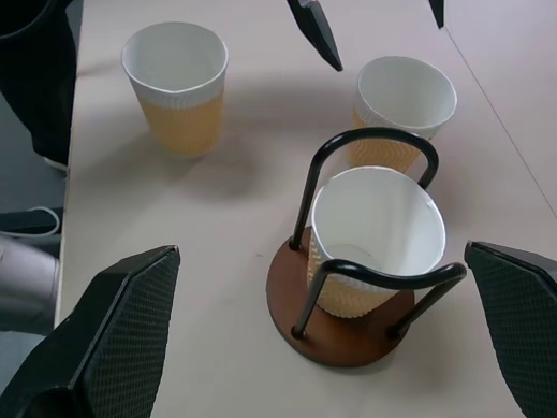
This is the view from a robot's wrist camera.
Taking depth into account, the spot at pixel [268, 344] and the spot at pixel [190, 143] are 16 centimetres apart.
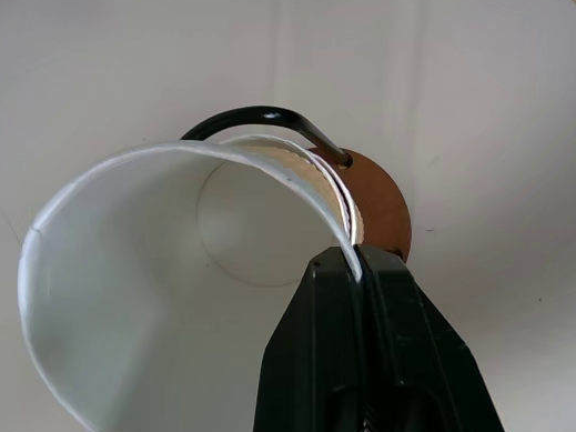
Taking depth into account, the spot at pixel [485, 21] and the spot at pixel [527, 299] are 16 centimetres apart.
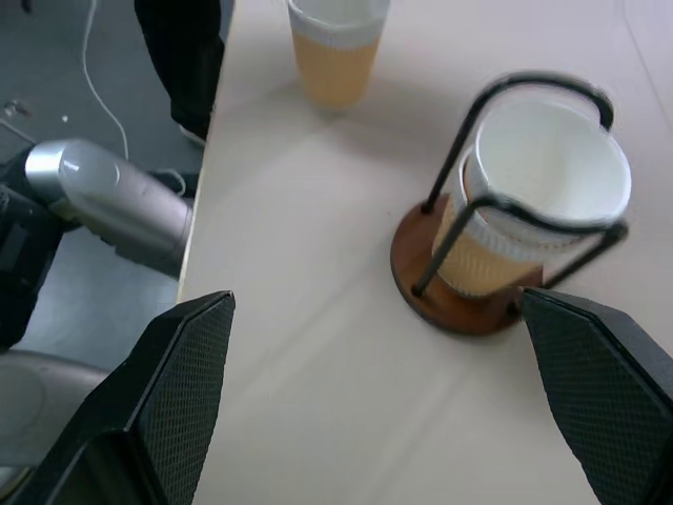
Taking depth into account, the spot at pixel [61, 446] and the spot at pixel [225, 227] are 24 centimetres apart.
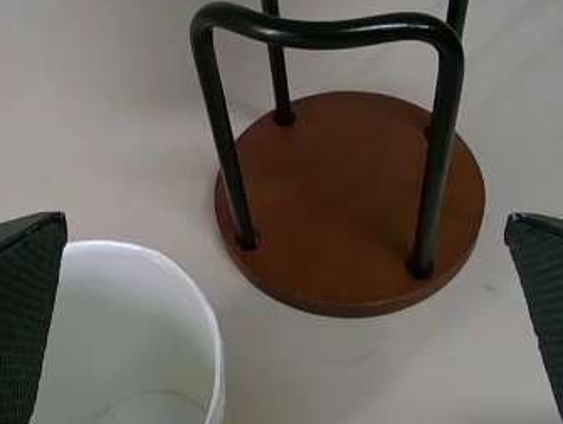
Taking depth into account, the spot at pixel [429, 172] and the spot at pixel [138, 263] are 9 centimetres apart.
